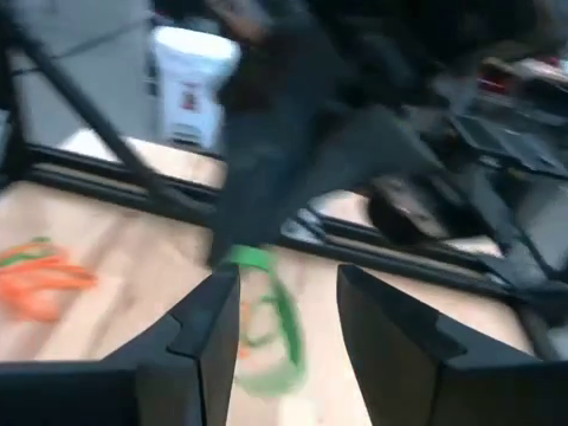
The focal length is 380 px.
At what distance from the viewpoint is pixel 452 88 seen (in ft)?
0.505

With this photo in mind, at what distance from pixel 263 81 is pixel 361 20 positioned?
40mm

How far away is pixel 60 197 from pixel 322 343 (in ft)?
1.334

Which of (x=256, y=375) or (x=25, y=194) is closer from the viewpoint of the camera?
(x=256, y=375)

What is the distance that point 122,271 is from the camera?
0.444 meters

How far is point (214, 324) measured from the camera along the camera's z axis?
70mm

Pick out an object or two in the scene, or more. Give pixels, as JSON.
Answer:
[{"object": "green rubber band", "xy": [268, 320]}]

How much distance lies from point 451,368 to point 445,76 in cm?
12.3

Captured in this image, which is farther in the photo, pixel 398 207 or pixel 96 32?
pixel 96 32

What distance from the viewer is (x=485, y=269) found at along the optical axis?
60.4 cm

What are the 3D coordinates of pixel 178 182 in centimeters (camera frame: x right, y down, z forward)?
(-16.7, -4.7, 58.8)

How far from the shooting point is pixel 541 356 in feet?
1.609

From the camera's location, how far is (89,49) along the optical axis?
3096 mm

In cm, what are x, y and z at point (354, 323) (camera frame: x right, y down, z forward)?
(1.6, 2.6, 9.0)

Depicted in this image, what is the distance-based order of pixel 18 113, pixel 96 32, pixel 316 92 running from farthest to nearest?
pixel 96 32 > pixel 18 113 > pixel 316 92

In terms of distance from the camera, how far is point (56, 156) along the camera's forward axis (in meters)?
0.546

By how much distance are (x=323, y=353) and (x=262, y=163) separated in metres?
0.355

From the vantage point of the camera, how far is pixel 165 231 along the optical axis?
20.38 inches
